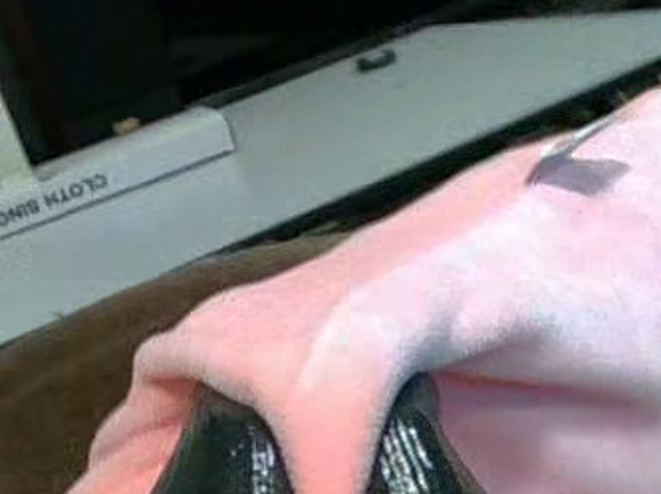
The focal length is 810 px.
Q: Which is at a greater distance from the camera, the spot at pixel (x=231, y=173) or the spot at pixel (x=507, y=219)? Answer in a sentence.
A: The spot at pixel (x=231, y=173) is the more distant one.
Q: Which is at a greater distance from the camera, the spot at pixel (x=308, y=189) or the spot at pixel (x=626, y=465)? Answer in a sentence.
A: The spot at pixel (x=308, y=189) is the more distant one.
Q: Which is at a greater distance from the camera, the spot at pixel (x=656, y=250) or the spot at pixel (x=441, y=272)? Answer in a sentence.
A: The spot at pixel (x=656, y=250) is the more distant one.
